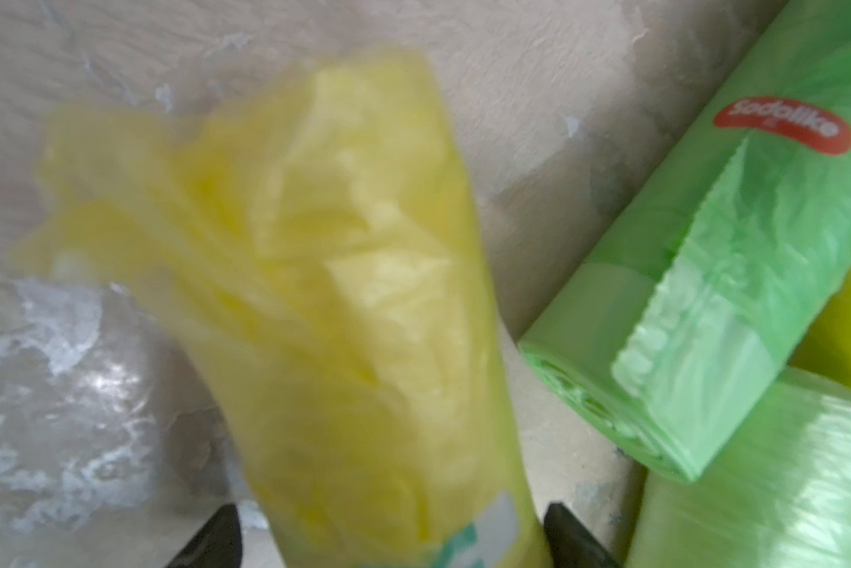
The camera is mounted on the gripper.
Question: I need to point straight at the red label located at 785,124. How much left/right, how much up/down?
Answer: right 8.5 cm, up 7.6 cm

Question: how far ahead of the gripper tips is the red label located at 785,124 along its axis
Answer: 3.3 cm

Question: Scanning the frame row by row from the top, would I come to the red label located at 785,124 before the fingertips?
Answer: yes

